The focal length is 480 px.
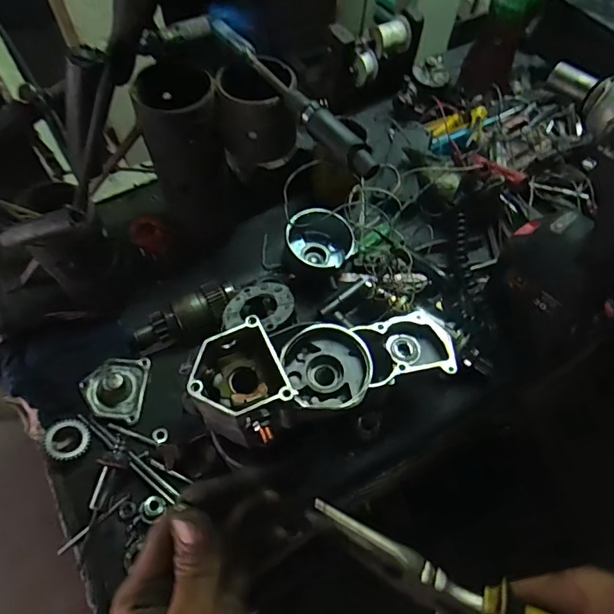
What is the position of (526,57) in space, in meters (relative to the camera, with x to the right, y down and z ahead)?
(0.436, -0.496, 0.946)

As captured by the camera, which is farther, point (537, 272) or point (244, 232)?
point (244, 232)

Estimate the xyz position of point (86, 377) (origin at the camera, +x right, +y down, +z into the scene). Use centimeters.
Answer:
(-26.8, 8.5, 57.8)

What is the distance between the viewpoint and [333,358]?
48.3 cm

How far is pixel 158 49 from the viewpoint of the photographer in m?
0.51

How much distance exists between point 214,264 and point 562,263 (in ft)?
1.42

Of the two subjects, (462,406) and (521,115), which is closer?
(462,406)

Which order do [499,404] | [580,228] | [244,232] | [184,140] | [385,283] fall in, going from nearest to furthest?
[580,228]
[184,140]
[385,283]
[244,232]
[499,404]

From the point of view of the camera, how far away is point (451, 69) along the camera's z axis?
2.968ft

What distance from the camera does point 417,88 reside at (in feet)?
2.72

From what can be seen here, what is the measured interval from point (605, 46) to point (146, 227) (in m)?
0.77

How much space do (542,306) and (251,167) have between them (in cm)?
41.7

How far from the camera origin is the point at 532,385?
39.59 inches

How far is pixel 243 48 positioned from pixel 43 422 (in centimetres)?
47.6

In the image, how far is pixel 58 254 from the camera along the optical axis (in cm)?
50.1

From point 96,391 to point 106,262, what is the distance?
157 millimetres

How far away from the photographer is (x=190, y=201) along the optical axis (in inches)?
24.05

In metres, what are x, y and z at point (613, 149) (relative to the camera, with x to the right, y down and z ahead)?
(0.256, -0.132, 0.398)

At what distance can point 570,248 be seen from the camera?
0.49 meters

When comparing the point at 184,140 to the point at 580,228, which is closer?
the point at 580,228

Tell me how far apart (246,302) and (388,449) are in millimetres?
247

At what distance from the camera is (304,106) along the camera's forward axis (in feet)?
1.59

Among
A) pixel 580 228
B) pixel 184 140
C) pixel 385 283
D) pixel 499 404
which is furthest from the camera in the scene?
pixel 499 404
